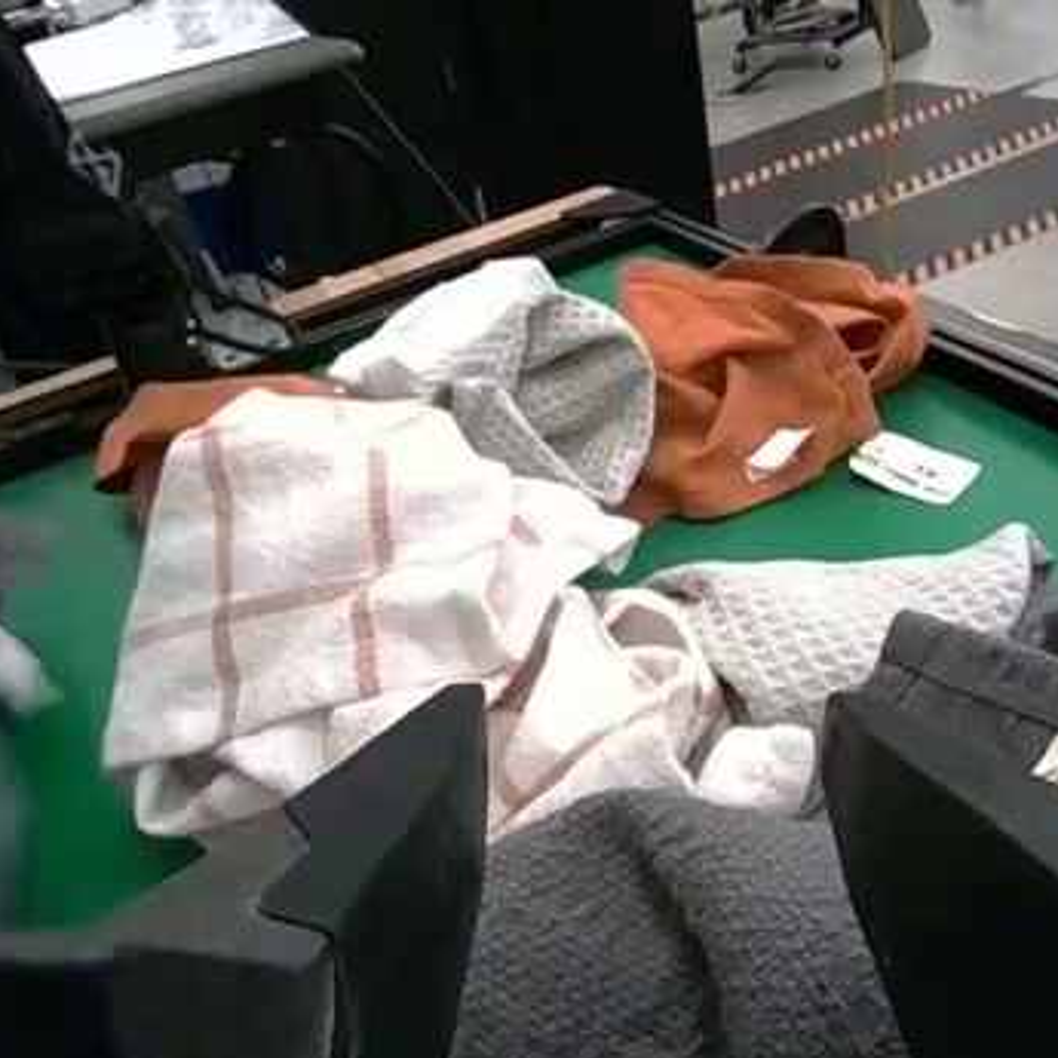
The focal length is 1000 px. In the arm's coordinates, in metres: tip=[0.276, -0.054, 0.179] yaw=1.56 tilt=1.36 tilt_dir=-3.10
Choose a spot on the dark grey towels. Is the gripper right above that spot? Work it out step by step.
Dark grey towels: at (682, 918)
Spot straight below the gripper: (712, 942)
Error right in the image ≈ -0.004 m
Error up in the image ≈ 0.011 m
Image right, in the arm's axes = (cos(yaw), sin(yaw)) = (cos(1.56), sin(1.56)) = (0.011, 1.000)
Image up, in the arm's axes = (-sin(yaw), cos(yaw)) = (-1.000, 0.011)
Move = error right × image right + error up × image up = -0.004 × (0.011, 1.000) + 0.011 × (-1.000, 0.011) = (-0.011, -0.004) m
New position = tip + move = (0.276, -0.054) + (-0.011, -0.004) = (0.265, -0.058) m
Distance to move = √((-0.011)² + (-0.004)²) = 0.012 m
Lined up (within 0.02 m)? 0.012 < 0.02, so yes
